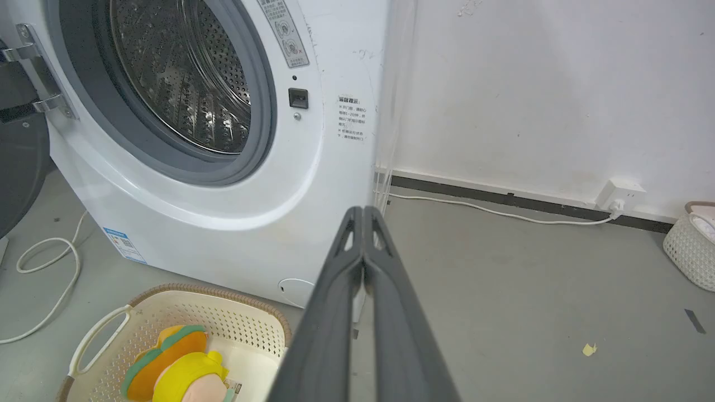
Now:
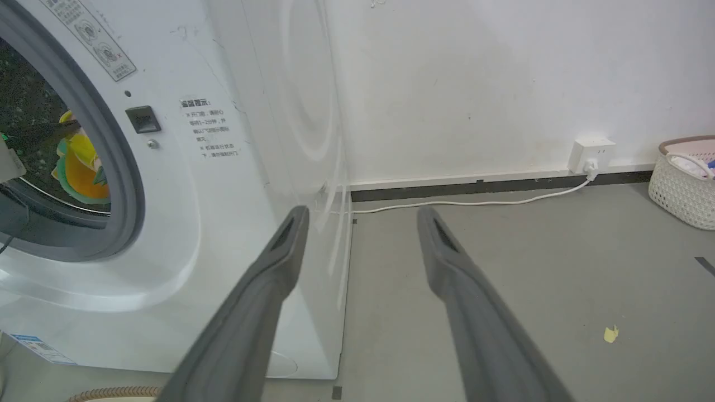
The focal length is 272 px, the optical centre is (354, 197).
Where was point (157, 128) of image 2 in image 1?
[306, 107]
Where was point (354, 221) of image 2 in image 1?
[388, 202]
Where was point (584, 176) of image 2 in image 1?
[608, 214]
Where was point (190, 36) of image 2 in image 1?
[366, 57]
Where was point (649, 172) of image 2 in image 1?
[669, 225]
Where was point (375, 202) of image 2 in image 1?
[409, 190]
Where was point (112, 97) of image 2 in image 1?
[280, 77]
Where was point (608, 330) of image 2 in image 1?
[587, 346]
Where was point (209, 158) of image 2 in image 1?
[341, 138]
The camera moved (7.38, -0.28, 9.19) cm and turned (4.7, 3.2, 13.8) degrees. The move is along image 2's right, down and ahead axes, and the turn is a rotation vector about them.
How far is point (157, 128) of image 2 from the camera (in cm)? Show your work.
Match in image 1: (306, 107)
Lens distortion: small
Without the rotation = (306, 107) rotated by (-4.7, -3.2, -13.8) degrees = (274, 146)
Shift in x = 274 - 157 = 117 px
Pixels from centre = 274 - 354 = -80 px
Depth = (focal length * move right - pixels from centre * move ahead) / shift = (272 * 7.38 - (-80) * 9.19) / 117 = (2007.36 - (-735.2)) / 117 = 2742.56 / 117 = 23.4 cm
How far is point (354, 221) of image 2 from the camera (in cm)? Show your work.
Match in image 1: (388, 202)
Lens distortion: small
Without the rotation = (388, 202) rotated by (-4.7, -3.2, -13.8) degrees = (376, 218)
Shift in x = 376 - 354 = 22 px
Pixels from centre = 376 - 354 = 22 px
Depth = (focal length * move right - pixels from centre * move ahead) / shift = (272 * 7.38 - 22 * 9.19) / 22 = (2007.36 - 202.18) / 22 = 1805.18 / 22 = 82.1 cm
